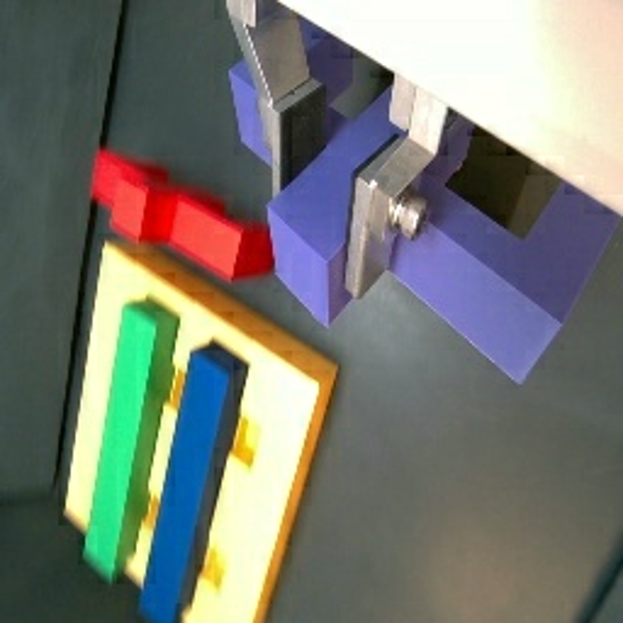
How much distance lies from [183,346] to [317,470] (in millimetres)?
152

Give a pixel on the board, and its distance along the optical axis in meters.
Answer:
[288, 427], 0.308 meters

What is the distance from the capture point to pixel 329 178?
15.9 cm

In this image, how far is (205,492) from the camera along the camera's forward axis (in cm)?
31.5

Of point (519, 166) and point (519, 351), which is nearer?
point (519, 351)

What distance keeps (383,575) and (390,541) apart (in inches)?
1.08

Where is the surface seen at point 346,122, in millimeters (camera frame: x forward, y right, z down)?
(174, 19, -66)

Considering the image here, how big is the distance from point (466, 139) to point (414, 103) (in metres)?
0.098

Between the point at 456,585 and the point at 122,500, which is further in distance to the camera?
the point at 122,500

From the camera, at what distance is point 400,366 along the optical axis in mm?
325

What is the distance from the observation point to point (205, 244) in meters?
0.303

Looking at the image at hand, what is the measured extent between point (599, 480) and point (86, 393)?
456 millimetres

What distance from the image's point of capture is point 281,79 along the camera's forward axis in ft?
0.458

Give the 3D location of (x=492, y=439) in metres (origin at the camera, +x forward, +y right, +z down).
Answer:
(0.303, 0.151, 0.075)

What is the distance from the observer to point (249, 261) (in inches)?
12.39

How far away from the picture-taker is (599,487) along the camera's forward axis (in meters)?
0.280

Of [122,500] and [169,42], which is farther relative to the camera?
[169,42]

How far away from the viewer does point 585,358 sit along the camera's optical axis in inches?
10.83
